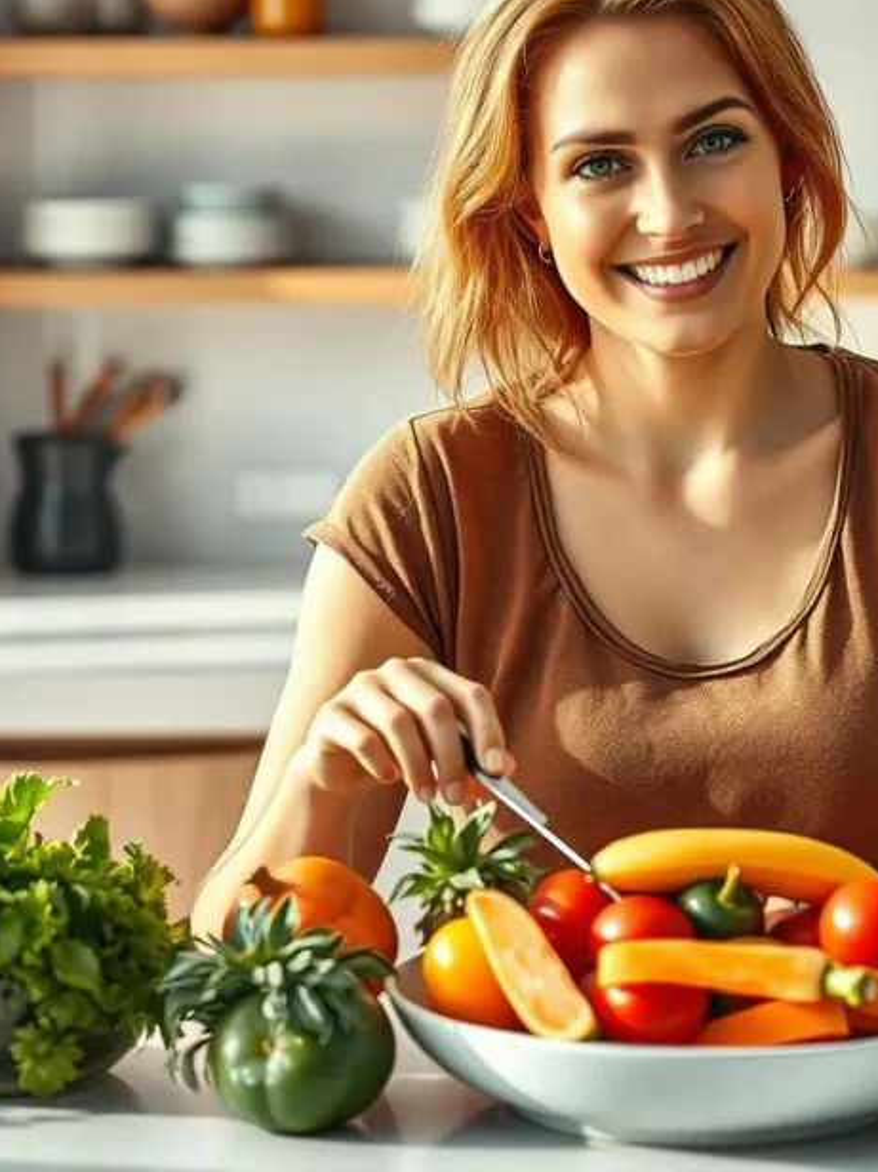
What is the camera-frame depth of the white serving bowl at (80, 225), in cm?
376.0
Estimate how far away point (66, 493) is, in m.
3.81
